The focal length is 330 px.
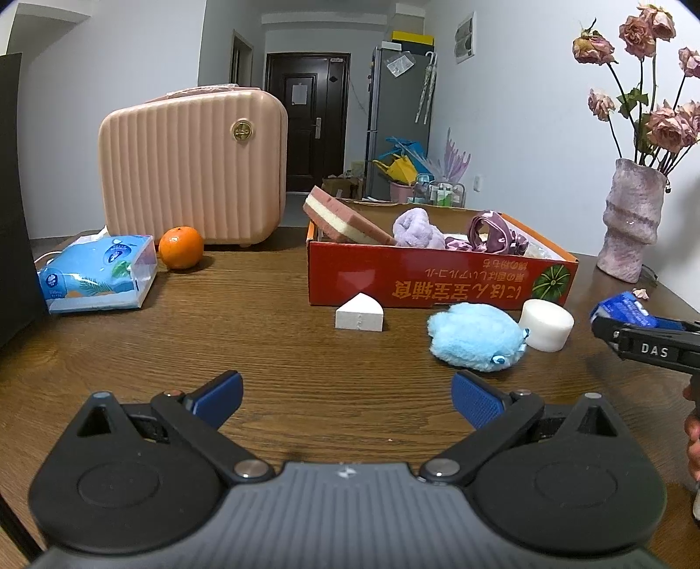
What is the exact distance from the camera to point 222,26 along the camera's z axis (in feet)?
7.017

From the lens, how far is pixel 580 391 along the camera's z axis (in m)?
0.234

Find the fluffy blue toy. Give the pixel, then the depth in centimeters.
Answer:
[477, 337], 25.1 centimeters

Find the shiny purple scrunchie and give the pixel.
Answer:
[492, 230]

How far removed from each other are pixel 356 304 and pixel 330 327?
3.3 cm

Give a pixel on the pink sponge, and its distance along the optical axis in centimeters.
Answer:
(346, 219), 30.7 centimeters

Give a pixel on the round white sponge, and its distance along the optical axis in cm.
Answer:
(547, 325), 27.9 cm

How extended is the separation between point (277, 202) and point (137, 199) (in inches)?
8.96

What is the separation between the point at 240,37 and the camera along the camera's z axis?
8.637 ft

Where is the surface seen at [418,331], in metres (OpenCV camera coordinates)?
(0.068, 0.038, 0.313)

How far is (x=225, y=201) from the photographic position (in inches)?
17.07

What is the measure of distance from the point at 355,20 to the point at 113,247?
469.3 centimetres

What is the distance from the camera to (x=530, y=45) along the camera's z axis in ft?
3.260

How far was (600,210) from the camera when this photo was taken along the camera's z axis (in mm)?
792

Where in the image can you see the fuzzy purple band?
[416, 228]

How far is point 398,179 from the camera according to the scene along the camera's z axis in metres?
2.591

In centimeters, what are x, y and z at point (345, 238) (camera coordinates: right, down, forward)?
(-0.3, -5.3, 31.3)

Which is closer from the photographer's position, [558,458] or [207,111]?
[558,458]

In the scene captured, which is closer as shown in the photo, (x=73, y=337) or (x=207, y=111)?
(x=73, y=337)

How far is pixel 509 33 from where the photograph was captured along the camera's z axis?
1135 mm

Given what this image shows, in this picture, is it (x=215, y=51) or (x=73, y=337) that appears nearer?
(x=73, y=337)

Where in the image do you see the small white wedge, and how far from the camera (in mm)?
[360,313], 302 mm

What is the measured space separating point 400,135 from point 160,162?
9.121 ft
